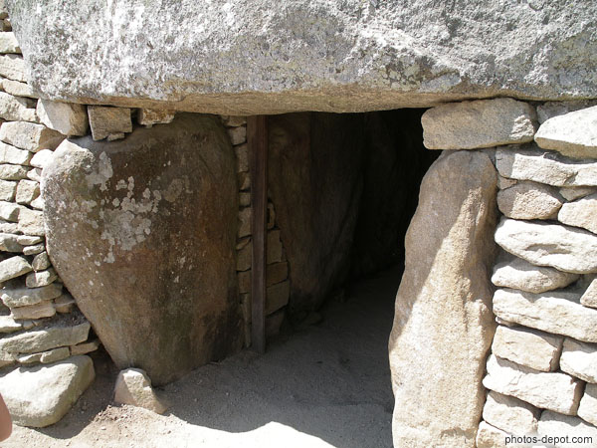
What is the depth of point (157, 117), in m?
3.127
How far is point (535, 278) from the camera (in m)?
2.529
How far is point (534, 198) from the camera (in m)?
2.487
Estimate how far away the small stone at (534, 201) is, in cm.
255.9
